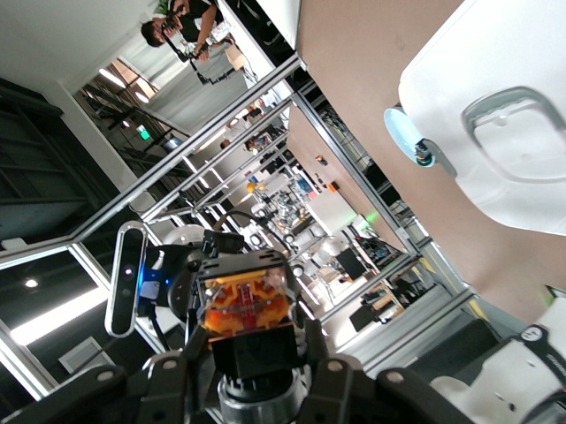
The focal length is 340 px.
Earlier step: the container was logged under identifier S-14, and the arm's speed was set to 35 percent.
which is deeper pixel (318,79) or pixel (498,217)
pixel (318,79)
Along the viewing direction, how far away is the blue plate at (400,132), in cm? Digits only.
92.1
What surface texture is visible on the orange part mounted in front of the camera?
Raised, uneven ridges
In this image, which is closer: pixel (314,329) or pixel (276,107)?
pixel (314,329)
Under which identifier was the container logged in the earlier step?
The container was logged under identifier S-14.
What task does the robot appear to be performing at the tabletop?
A robot gripper appears to be handling a light blue, rounded item at the edge of a container.
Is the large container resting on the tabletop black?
No, the large container on the tabletop is white.
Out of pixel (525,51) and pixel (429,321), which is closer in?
pixel (525,51)
